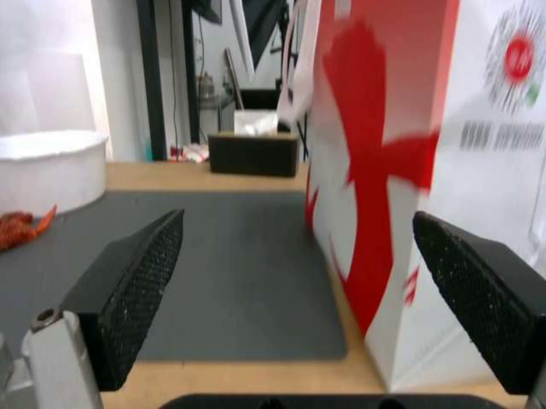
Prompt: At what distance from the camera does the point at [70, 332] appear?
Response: Depth: 6.5 centimetres.

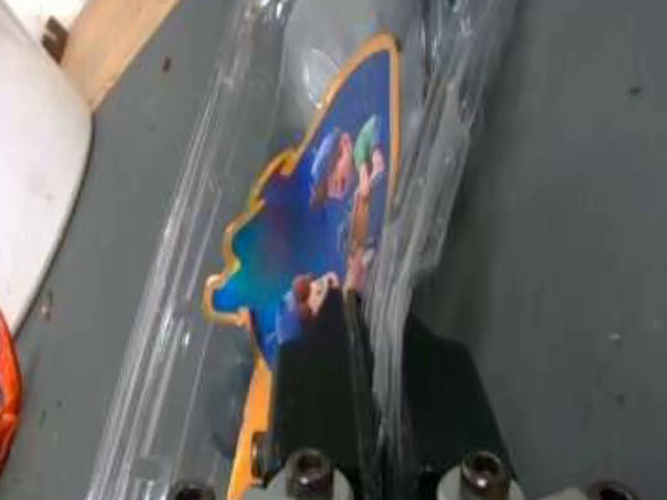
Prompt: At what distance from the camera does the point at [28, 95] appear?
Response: Depth: 34.8 centimetres.

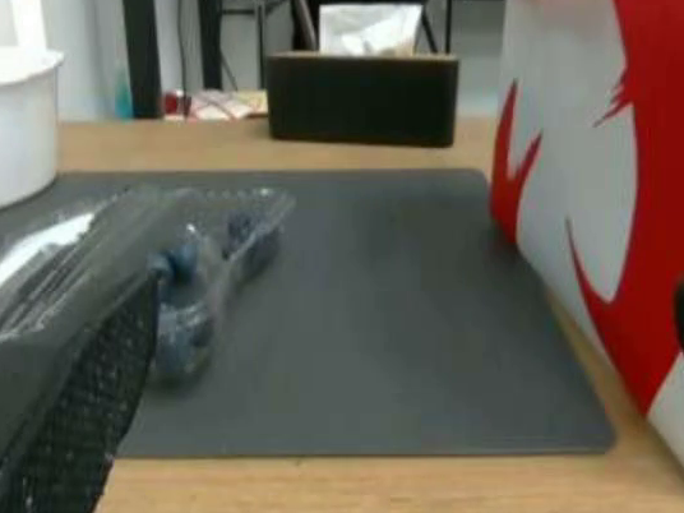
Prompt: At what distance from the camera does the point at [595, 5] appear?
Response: Depth: 29.1 centimetres.

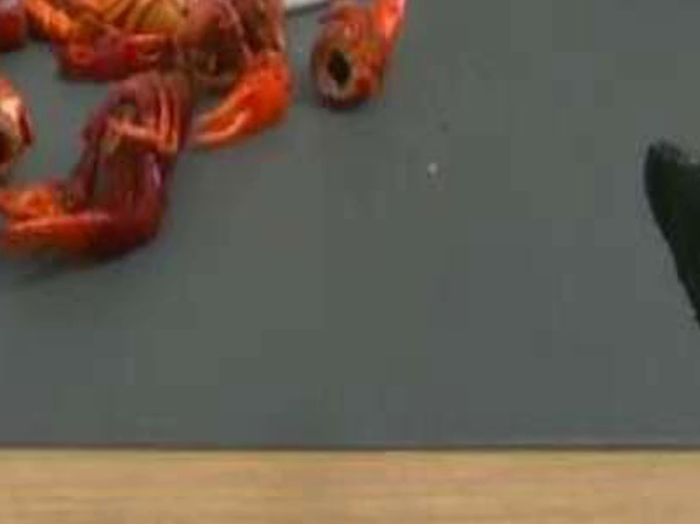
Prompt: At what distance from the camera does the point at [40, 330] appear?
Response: Depth: 21.5 centimetres.

